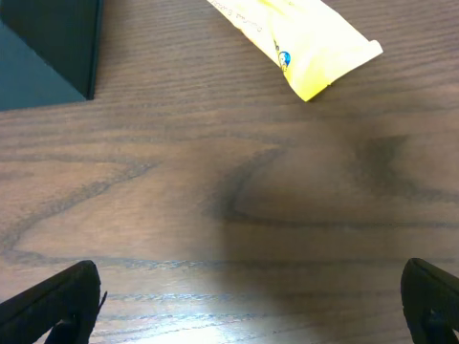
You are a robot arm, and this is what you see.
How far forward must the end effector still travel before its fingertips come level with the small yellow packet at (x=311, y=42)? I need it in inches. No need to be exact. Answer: Approx. 5 in.
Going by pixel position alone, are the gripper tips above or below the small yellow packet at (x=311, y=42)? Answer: In the 2D image, the gripper tips are below the small yellow packet at (x=311, y=42).
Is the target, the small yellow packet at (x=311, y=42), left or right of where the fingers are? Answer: The answer is right.
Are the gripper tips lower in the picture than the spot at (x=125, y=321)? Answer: No.
